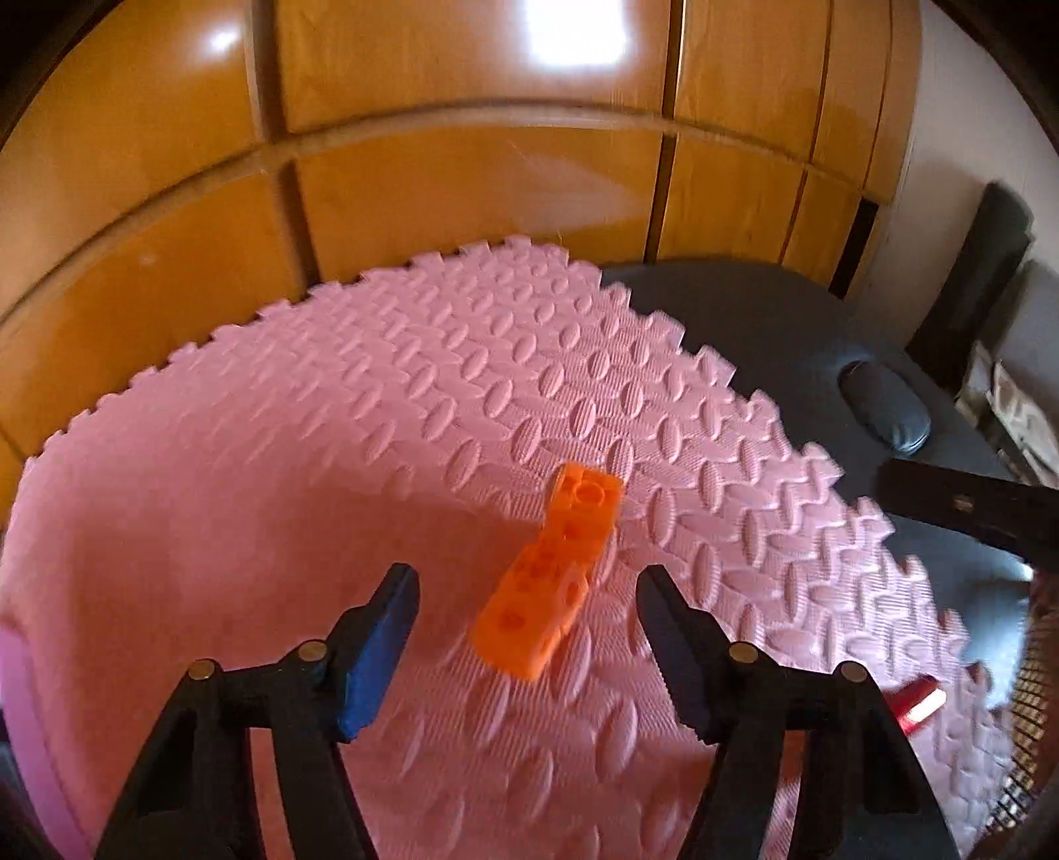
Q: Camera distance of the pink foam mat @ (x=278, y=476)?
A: 16.7 centimetres
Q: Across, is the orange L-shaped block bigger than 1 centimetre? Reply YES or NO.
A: YES
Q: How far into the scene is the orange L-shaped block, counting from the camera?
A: 11.7 centimetres
